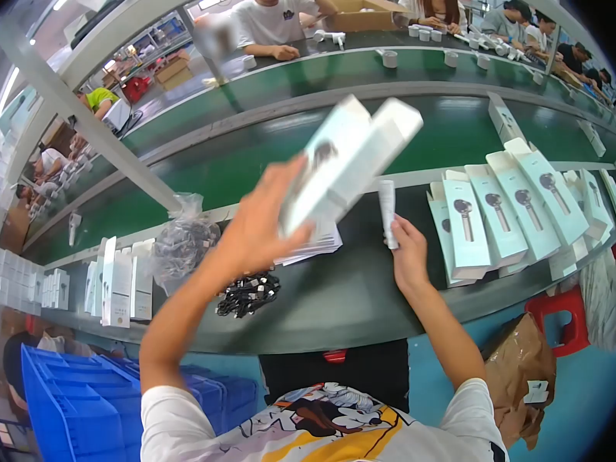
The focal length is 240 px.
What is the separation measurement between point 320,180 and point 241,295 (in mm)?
298

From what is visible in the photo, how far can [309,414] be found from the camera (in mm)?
282

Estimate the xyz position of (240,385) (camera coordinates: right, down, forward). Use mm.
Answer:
(-351, 829, 1035)

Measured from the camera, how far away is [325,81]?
1.233 m

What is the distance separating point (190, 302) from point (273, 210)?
0.149m

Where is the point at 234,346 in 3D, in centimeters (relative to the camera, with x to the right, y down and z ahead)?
(-14.7, 23.5, 42.7)

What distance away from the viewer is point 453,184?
1.158 feet

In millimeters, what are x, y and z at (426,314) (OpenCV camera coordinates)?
(193, 131, 331)

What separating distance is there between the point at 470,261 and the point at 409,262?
10.2cm

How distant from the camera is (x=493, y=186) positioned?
1.081 feet

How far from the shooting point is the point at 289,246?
0.249m

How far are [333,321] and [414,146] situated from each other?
19.69 inches

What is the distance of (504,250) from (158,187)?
63.3 cm

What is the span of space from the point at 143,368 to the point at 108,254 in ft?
1.229

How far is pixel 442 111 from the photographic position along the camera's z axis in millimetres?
585

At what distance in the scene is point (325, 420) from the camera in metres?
0.268

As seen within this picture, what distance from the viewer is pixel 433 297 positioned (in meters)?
0.326

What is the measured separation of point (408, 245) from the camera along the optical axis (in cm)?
36.8
